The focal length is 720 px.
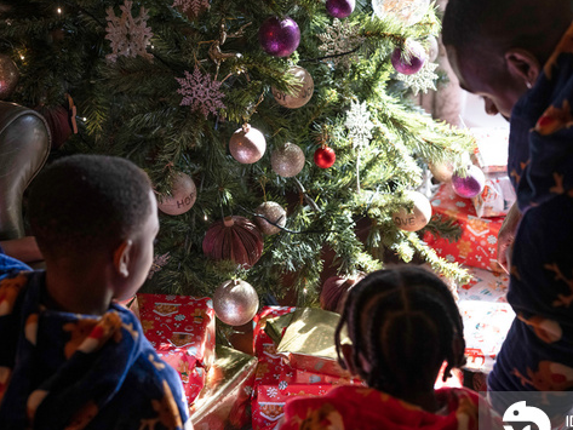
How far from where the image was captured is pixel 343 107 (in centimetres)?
195

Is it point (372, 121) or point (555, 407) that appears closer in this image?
point (555, 407)

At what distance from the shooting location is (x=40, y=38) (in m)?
1.78

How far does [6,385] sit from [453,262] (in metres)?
1.64

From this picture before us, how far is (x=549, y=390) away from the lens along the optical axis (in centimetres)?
99

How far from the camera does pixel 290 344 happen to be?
1.83 m

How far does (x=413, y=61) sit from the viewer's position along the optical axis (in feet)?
5.84

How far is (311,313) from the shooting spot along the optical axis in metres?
1.96

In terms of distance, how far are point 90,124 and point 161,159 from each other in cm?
19

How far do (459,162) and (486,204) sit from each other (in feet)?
1.09

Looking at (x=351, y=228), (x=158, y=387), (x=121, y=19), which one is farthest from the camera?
(x=351, y=228)

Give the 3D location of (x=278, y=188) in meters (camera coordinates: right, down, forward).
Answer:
(-0.03, -0.08, 2.14)

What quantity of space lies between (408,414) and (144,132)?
124 centimetres

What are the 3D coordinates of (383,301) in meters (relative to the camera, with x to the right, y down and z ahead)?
(0.11, 0.10, 0.85)

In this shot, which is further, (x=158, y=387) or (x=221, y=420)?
(x=221, y=420)

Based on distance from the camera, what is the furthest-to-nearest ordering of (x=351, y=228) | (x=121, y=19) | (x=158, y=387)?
(x=351, y=228) > (x=121, y=19) > (x=158, y=387)

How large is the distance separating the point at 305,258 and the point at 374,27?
2.22ft

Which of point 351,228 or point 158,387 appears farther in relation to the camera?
point 351,228

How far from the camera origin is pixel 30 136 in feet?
4.88

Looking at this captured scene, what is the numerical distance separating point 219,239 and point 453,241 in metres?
0.89

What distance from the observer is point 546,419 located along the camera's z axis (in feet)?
3.47

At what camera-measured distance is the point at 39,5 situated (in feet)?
5.82

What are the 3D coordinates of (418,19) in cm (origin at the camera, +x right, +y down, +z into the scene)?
(34, -50, 184)
